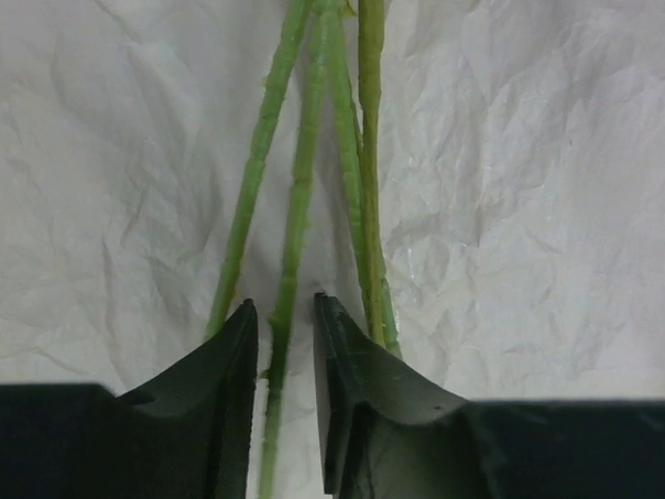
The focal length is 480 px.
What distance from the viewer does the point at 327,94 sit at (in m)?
0.134

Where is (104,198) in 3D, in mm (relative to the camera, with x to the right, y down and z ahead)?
(-67, -15, 133)

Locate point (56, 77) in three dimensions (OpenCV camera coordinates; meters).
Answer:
(-0.075, -0.047, 0.123)

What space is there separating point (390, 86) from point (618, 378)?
0.124m

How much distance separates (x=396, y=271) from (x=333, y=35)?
2.82 inches

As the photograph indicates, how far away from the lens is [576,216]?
5.89 inches

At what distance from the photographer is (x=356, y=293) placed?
151 millimetres

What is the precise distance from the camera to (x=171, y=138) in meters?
0.132

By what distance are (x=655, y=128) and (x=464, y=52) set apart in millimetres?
59

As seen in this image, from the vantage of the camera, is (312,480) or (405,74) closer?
(405,74)

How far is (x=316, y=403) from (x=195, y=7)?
12.5 centimetres

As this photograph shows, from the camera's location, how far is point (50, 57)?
12.1 cm

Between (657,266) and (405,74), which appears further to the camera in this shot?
(657,266)

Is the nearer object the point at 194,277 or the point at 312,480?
the point at 194,277

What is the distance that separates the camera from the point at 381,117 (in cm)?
13.8

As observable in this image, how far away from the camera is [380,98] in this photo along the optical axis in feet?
0.447

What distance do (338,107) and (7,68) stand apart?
3.60 inches

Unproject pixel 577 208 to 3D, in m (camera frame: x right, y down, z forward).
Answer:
(0.073, -0.012, 0.149)

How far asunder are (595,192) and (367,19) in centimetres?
8.4

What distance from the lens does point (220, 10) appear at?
0.125 m

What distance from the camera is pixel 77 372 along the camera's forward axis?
146 millimetres
